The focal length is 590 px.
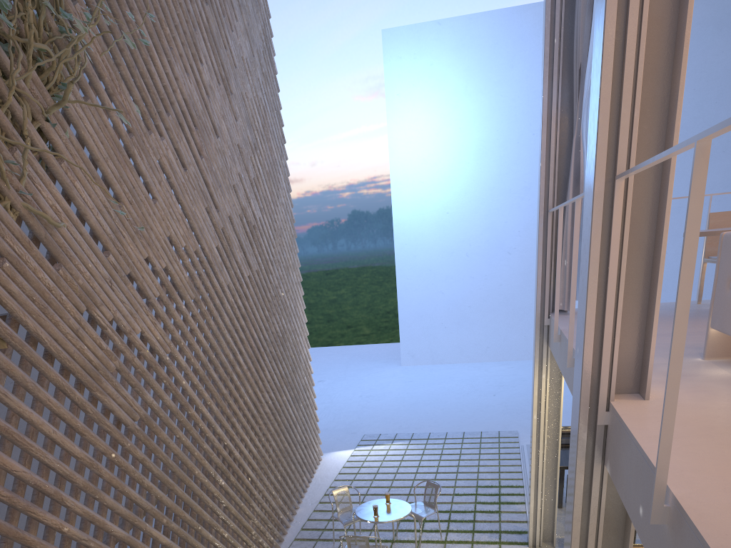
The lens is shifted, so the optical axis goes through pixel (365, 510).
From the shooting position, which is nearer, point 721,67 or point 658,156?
point 658,156

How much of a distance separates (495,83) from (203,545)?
8.04 meters

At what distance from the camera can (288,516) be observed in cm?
427

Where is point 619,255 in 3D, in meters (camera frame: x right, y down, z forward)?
(0.57, -0.57, 1.31)

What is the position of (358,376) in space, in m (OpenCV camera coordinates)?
(-0.12, -2.08, 9.12)

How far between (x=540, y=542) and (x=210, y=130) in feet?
9.51

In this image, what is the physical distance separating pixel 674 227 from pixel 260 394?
7.18 meters

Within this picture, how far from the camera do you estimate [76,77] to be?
1.84 metres

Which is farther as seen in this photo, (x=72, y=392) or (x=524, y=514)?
(x=524, y=514)

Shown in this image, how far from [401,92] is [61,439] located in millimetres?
8532

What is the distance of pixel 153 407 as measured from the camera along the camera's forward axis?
225cm

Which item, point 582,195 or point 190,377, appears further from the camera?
point 190,377

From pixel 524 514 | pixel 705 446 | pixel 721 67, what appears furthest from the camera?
pixel 721 67

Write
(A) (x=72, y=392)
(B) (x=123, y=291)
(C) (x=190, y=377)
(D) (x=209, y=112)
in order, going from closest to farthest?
(A) (x=72, y=392), (B) (x=123, y=291), (C) (x=190, y=377), (D) (x=209, y=112)

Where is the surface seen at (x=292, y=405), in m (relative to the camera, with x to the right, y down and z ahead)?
(-0.56, -0.80, 4.49)

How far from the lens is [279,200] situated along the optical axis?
435 cm

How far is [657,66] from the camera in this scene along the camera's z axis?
121 centimetres

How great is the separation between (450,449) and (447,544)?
75.0 inches

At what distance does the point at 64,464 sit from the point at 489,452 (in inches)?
164

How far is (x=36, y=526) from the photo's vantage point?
5.36 ft

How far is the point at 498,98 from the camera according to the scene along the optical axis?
7.85 metres

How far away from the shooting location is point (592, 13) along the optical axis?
2.44m

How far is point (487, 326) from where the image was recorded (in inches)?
357
